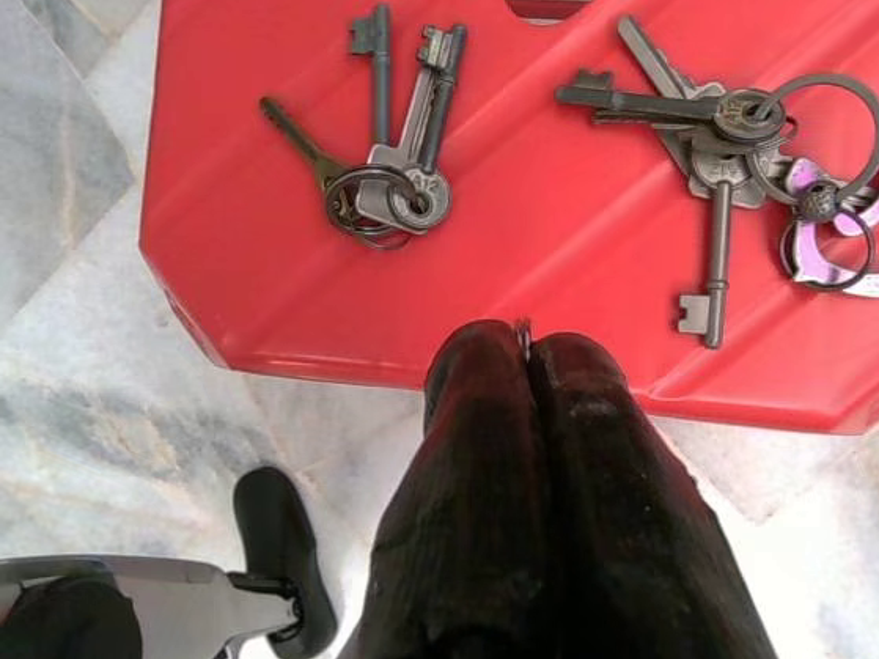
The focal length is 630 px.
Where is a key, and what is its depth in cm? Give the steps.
Location: (414, 156)
Opposite edges: (399, 228), (428, 28)
Span in the image = √((428 − 399)² + (228 − 28)²) = 202 px
Real span ≈ 6.5 cm
Distance from the camera = focal length × real span / span in the image = 630 × 6.5 / 202 = 20.3 cm
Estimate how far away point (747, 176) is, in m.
0.186
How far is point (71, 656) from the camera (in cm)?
29.6
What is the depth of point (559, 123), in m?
0.200
